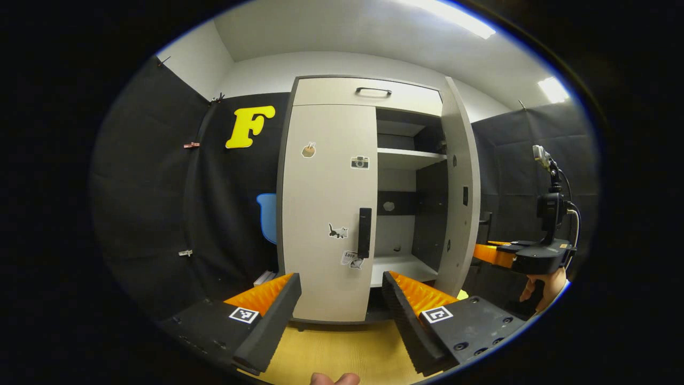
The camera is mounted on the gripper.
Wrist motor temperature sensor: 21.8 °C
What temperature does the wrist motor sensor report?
The wrist motor sensor reports 21.8 °C.
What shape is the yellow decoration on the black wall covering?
The letter F
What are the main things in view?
Cabinet, stickers, shelves, yellow letter, gripper jaws, ceiling lights
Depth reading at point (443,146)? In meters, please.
0.443 m
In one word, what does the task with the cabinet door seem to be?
Opening
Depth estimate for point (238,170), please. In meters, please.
0.803 m
